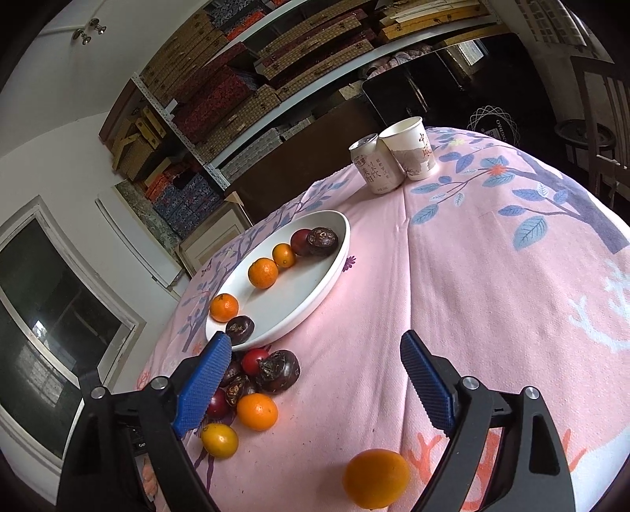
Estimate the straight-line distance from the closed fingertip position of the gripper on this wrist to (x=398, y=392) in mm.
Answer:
75

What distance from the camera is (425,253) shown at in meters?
0.22

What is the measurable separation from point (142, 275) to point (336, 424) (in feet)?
5.22

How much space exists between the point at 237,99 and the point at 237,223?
0.68 metres

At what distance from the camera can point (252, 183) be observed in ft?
4.03

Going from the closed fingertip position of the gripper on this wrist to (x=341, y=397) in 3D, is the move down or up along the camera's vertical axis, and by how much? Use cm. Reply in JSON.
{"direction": "down", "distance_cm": 6.4}

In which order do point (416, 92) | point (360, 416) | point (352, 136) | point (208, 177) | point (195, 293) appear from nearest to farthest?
point (360, 416)
point (195, 293)
point (416, 92)
point (352, 136)
point (208, 177)

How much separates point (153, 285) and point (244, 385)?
148.4 cm

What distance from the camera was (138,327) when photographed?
1167 millimetres

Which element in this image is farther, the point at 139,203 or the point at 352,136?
the point at 139,203

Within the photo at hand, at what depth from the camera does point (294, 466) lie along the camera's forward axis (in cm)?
14.0

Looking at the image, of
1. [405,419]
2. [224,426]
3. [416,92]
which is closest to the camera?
[405,419]

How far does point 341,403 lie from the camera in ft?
0.54

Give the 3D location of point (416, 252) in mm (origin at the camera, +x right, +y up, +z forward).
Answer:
(100, 16, 229)

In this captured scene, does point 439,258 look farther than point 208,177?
No

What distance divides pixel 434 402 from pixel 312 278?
0.799ft

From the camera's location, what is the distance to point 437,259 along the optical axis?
0.670 ft

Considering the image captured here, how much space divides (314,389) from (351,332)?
6.1cm

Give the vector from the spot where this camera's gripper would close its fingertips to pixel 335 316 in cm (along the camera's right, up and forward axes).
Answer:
(1.8, -1.2, 11.5)

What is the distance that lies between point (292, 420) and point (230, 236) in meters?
1.30

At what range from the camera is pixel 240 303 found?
0.38m

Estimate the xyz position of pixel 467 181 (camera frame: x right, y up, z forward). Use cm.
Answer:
(18.4, 10.6, 24.2)

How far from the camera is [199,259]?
1.47 metres

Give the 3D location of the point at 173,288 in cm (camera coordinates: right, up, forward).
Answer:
(-97.7, -13.7, 144.5)

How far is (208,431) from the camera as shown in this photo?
17.0 cm

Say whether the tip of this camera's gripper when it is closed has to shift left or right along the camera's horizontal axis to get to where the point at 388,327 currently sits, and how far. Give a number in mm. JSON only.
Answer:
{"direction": "right", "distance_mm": 58}

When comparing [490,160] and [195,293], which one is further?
[195,293]
